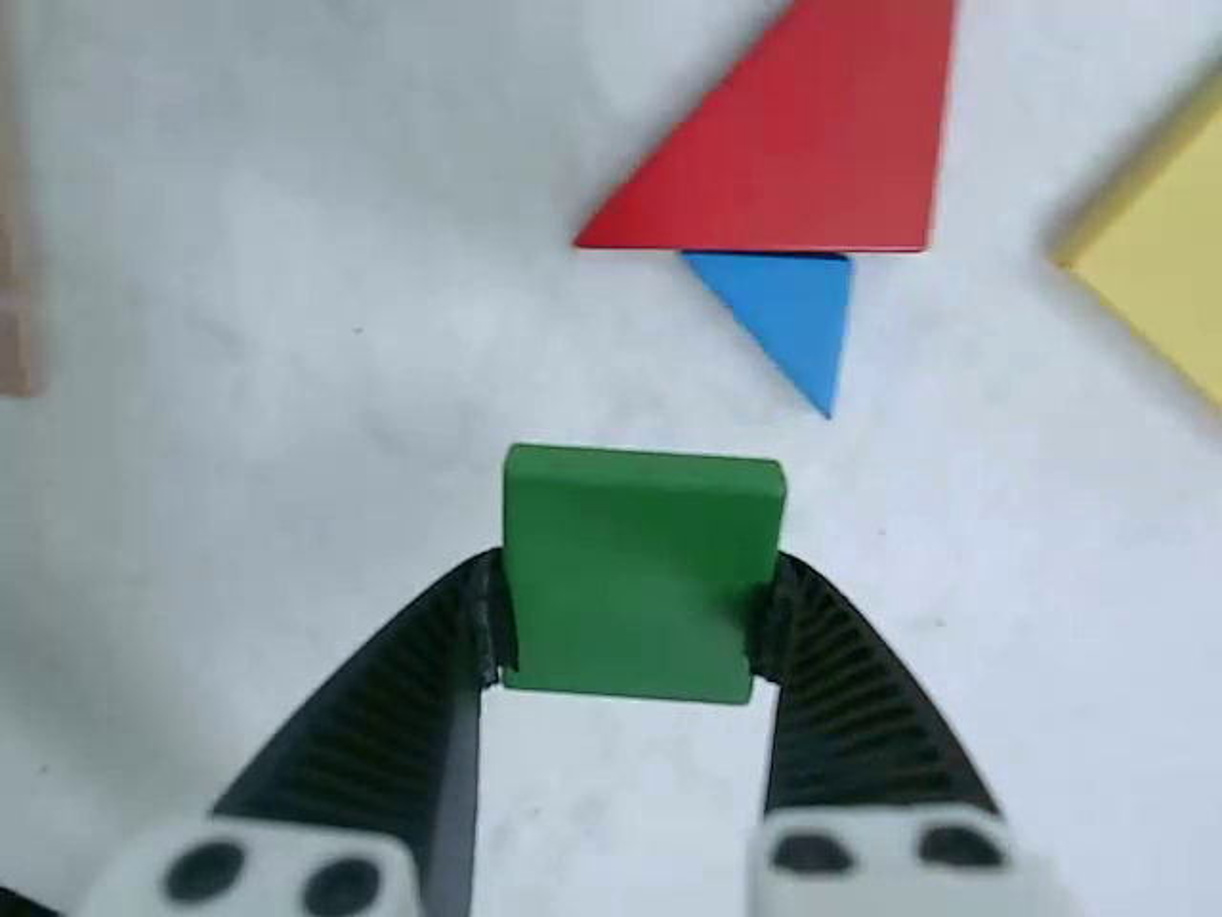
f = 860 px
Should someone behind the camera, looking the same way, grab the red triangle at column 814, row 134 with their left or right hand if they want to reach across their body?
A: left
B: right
A
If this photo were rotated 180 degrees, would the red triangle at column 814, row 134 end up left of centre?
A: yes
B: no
A
